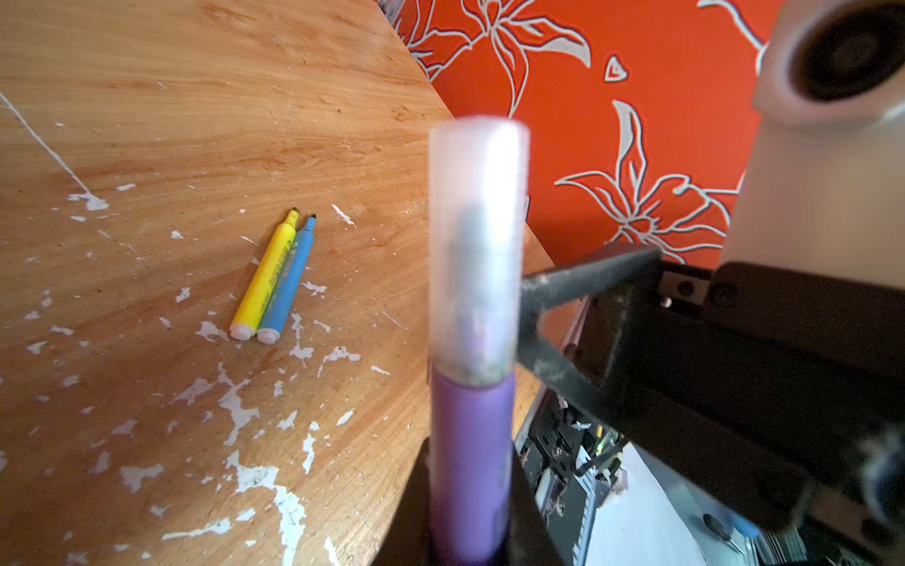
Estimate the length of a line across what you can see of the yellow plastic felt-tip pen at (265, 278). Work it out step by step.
True span ≈ 12.0 cm
Edges: (238, 339), (298, 209)
Span in the image = √((298 − 238)² + (339 − 209)²) = 143 px
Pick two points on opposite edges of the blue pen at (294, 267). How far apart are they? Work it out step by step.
True span ≈ 12.1 cm
Edges: (264, 343), (315, 215)
Span in the image = √((315 − 264)² + (343 − 215)²) = 138 px
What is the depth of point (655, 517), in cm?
45.3
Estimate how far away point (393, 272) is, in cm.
34.7
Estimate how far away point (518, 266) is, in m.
0.05
